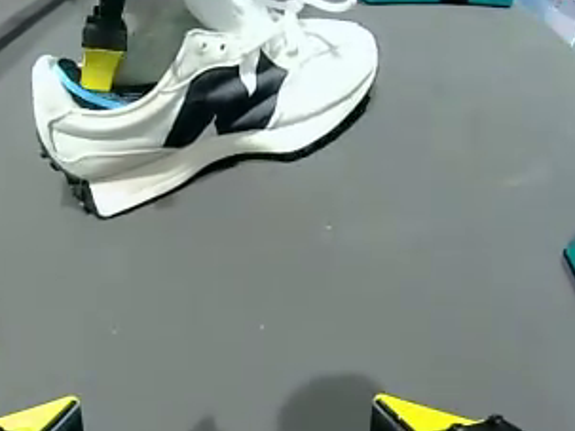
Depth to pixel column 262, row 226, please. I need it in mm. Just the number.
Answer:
290
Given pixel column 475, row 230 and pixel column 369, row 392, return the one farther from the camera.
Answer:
pixel column 475, row 230
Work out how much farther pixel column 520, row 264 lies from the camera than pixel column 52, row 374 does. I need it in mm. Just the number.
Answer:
61
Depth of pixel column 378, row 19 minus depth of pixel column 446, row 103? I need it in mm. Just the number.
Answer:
91
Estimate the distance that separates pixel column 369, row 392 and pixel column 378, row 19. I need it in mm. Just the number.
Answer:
442
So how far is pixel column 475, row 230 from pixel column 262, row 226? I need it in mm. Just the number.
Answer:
168
